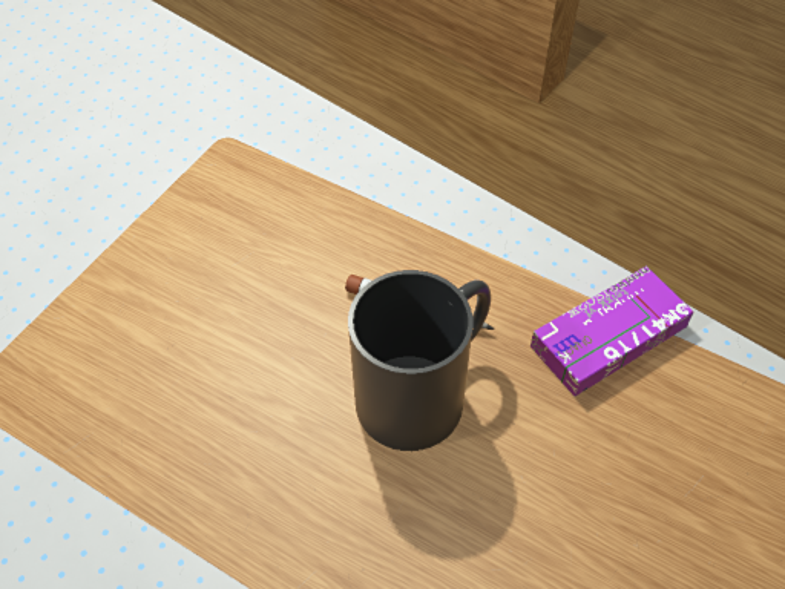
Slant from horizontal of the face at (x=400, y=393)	90°
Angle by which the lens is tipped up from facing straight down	36°
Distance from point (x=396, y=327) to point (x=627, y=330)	0.17m
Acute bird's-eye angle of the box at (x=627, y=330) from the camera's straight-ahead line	58°
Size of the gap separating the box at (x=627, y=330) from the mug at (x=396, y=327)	0.04m
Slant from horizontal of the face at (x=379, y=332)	90°
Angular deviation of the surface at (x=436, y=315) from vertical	0°
